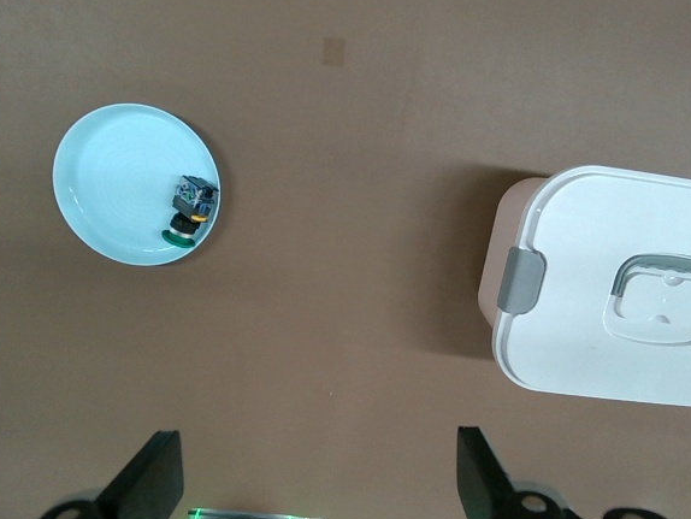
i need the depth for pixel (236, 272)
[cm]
59.0 cm
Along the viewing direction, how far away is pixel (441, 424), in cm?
66.7 cm
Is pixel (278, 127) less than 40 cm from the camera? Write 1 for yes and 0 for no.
0
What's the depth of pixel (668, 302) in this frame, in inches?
18.6 in
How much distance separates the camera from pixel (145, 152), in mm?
542 mm
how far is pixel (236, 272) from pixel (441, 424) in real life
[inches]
14.2 in
